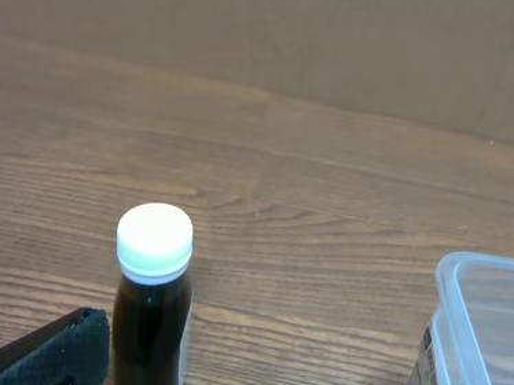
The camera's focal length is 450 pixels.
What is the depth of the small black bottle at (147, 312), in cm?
19.2
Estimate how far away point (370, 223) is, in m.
0.402
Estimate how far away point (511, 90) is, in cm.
59.0
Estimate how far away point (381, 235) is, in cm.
38.9
